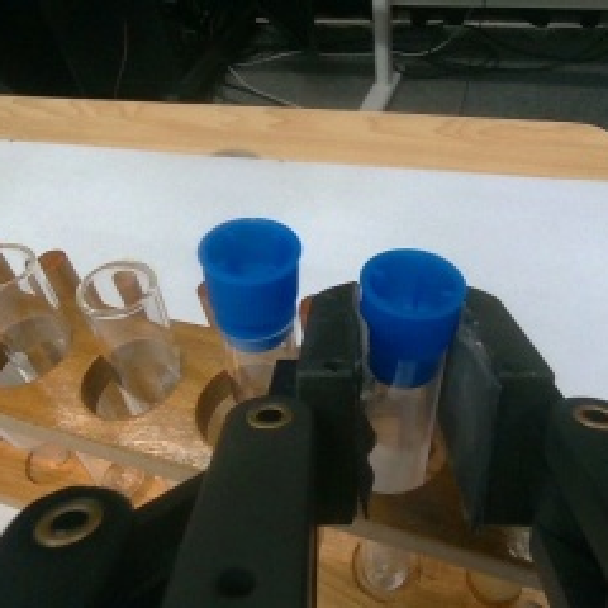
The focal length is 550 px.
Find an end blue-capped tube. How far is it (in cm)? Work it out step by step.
Pixel: (411, 282)
Edge pixels: (412, 249), (412, 386)
Size in the image = 386 - 249 = 137 px
Real size ~ 2.2 cm
Depth = focal length * real size / size in the image = 550 * 2.2 / 137 = 8.8 cm
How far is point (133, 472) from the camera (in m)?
0.174
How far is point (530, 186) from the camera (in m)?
0.295
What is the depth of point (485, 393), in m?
0.075
